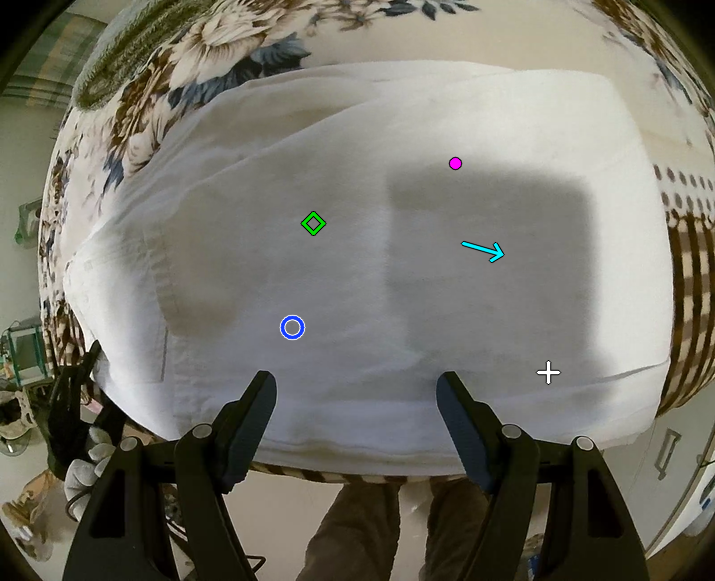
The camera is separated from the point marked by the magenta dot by 10.4 centimeters.
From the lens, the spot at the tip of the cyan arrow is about 10.5 centimeters away.
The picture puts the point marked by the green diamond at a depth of 12.5 centimeters.
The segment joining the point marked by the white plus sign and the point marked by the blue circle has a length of 12.5 centimeters.
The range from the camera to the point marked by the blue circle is 13.2 centimeters.
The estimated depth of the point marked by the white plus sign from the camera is 10.1 centimeters.
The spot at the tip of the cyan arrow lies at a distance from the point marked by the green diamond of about 8.6 centimeters.
